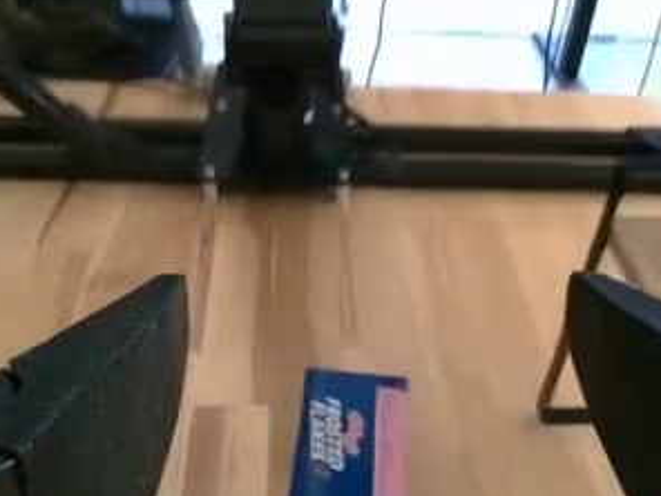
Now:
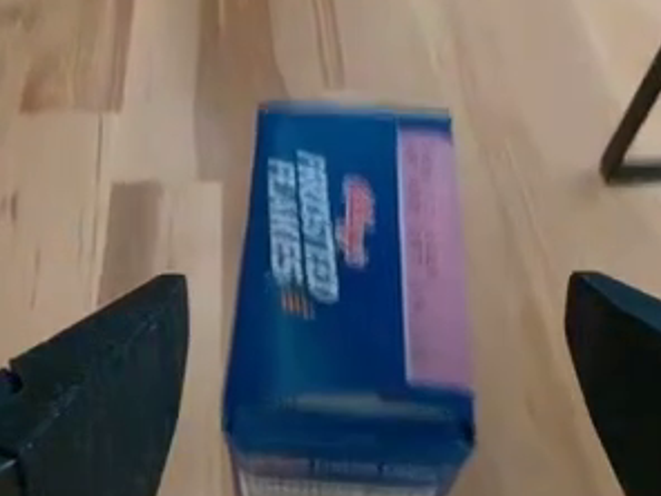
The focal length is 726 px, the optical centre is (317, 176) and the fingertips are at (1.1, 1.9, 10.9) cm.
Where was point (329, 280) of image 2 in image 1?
[339, 461]
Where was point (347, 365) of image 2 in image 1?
out of view
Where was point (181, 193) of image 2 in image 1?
[242, 413]
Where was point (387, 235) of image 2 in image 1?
[369, 441]
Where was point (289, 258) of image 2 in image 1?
[319, 451]
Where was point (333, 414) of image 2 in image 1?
out of view
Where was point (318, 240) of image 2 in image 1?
[334, 443]
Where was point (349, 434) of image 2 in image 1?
out of view
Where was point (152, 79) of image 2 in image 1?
[223, 329]
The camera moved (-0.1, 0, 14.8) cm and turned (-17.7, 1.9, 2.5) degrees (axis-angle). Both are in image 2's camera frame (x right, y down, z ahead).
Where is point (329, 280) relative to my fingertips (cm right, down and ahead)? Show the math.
Match in image 1: (339, 461)
Lens distortion: small
Corrected for the turn = (339, 461) rotated by (17.7, -1.9, -2.5) degrees = (321, 223)
Parallax in y = 223 − 280 = -57 px
Pixels from centre = 223 − 176 = 47 px
Depth = (focal length × move down − pixels from centre × move ahead) / parallax = (726 × 0 − 47 × 14.8) / (-57) = (0 − 695.6) / (-57) = -695.6 / (-57) = 12.2 cm
Right of the camera = (x − centre x) × depth / focal length = (329 − 317) × 12.2 / 726 = 0.2 cm
Down from the camera = (y − centre y) × depth / focal length = (280 − 176) × 12.2 / 726 = 1.7 cm
From the fingertips = (right, down, depth) − fingertips = (0.2, 1.7, 12.2) − (1.1, 1.9, 10.9) = (-0.9, -0.2, 1.3) cm
Would the fingertips close on that exact spot? maybe
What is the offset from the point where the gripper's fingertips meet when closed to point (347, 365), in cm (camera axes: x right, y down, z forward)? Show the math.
Match in image 1: out of view, so can't triangulate
Estimated depth ≈ 11.6 cm
Right of the camera = (x − centre x) × depth / focal length = (347 − 317) × 11.6 / 726 = 0.5 cm
Down from the camera = (y − centre y) × depth / focal length = (365 − 176) × 11.6 / 726 = 3.0 cm
From the fingertips = (right, down, depth) − fingertips = (0.5, 3.0, 11.6) − (1.1, 1.9, 10.9) = (-0.6, 1.1, 0.7) cm
Would the fingertips close on that exact spot? maybe
